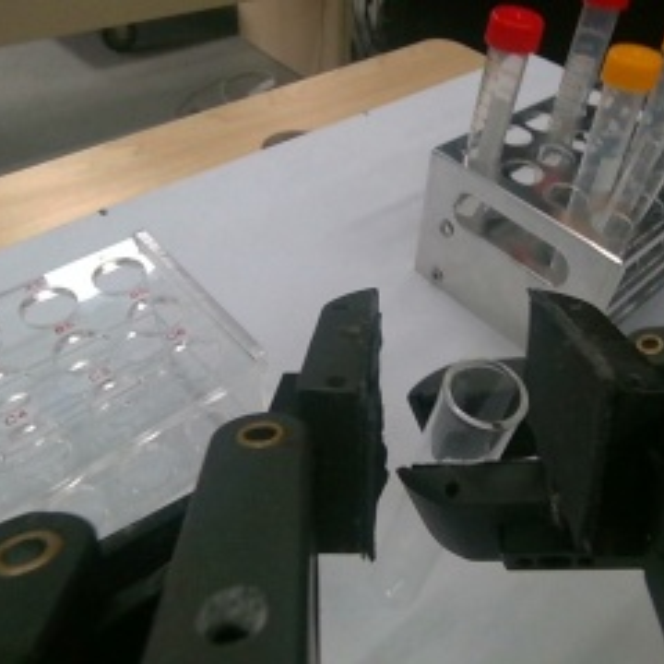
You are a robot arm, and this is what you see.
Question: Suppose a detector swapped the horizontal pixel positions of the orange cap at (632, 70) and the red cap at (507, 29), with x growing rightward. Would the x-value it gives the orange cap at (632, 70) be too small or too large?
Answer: too small

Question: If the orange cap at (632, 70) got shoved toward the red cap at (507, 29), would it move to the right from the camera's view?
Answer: no

